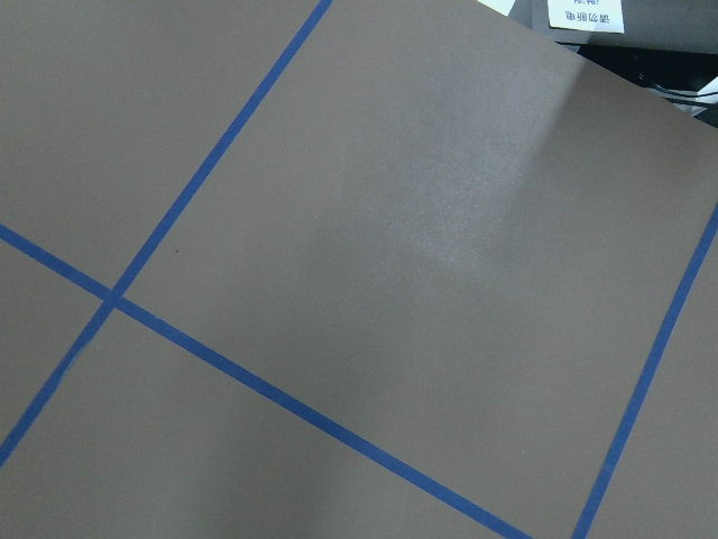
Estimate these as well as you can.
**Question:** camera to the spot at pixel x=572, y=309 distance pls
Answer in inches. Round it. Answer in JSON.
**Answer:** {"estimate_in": 17}

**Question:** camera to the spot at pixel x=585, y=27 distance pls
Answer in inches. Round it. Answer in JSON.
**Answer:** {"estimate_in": 21}

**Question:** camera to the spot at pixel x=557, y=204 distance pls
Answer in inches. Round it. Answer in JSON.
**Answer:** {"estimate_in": 18}

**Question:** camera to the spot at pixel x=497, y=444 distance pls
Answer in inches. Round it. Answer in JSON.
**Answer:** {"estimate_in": 16}

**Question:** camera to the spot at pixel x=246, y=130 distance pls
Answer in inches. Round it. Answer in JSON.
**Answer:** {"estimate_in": 18}

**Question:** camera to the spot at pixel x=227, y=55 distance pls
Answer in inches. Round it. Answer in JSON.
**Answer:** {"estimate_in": 18}

